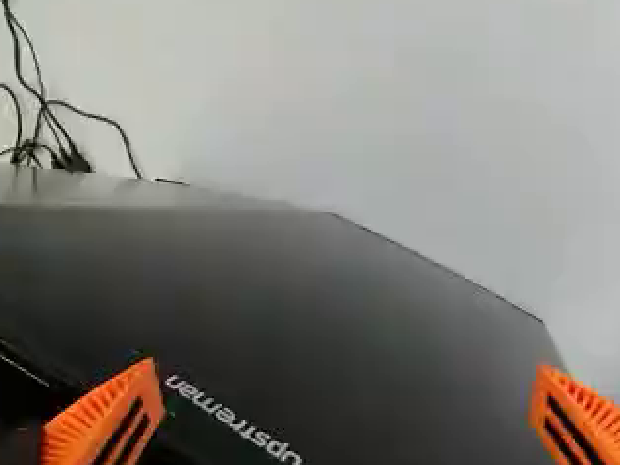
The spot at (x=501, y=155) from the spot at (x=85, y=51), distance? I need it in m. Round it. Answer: Around 0.97 m.
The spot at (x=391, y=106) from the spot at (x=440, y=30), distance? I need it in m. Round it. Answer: Around 0.16 m.
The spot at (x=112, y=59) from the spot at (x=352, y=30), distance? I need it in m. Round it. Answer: Around 0.57 m.
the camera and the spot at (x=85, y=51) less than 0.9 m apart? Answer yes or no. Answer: No.
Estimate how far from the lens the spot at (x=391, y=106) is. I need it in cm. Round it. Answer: 91 cm.
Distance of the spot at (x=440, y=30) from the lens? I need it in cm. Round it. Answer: Roughly 88 cm.
